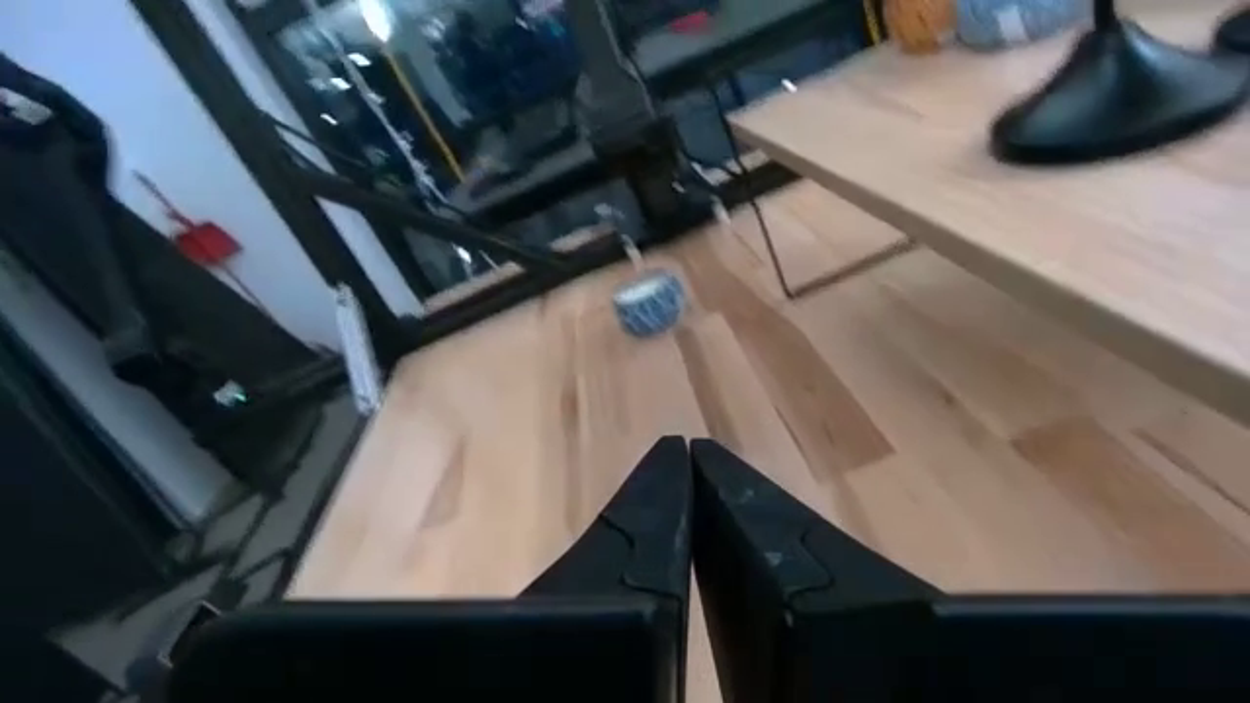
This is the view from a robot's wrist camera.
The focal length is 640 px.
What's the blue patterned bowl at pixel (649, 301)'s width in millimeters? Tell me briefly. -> It measures about 60 millimetres.
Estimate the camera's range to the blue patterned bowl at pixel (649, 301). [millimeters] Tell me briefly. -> 534 millimetres or so.
